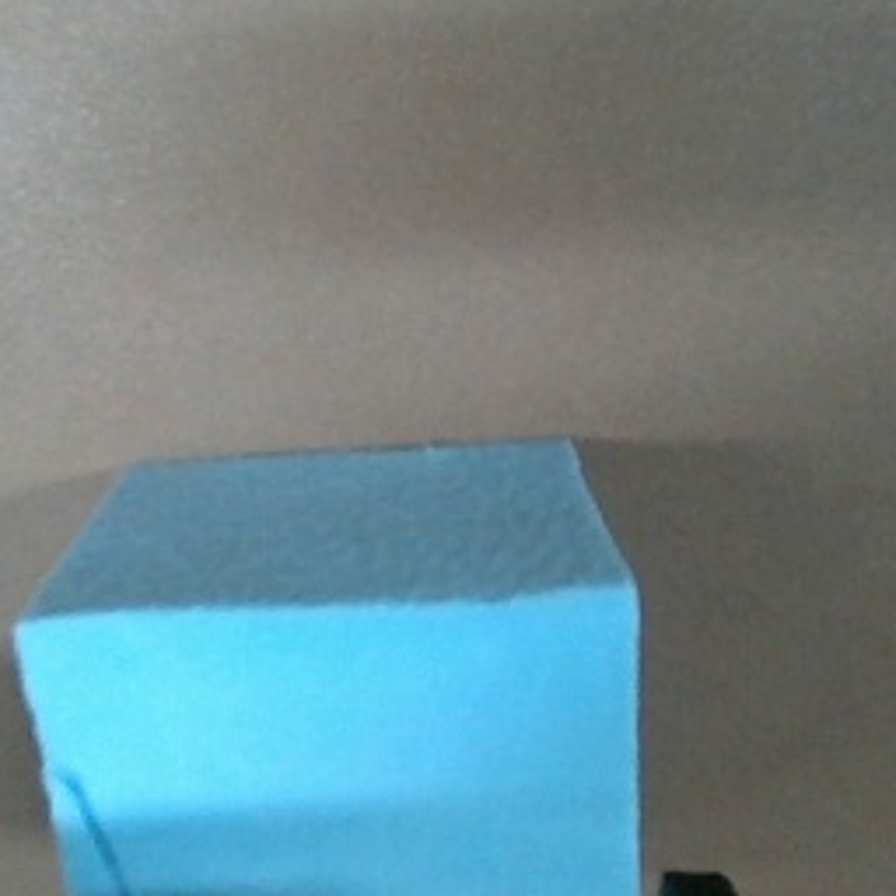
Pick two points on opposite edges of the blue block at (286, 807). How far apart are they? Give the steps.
Real size ≈ 5.4 cm
Endpoints: (54, 818), (634, 793)
Size in the image = √((634 − 54)² + (818 − 793)²) = 581 px
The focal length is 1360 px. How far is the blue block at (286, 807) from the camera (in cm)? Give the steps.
Depth = focal length × real size ÷ size in the image = 1360 × 5.4 ÷ 581 = 12.6 cm
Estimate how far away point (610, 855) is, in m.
0.127
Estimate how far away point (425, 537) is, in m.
0.141
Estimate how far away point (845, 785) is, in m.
0.187
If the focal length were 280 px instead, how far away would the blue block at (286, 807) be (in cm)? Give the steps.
Depth = focal length × real size ÷ size in the image = 280 × 5.4 ÷ 581 = 2.6 cm
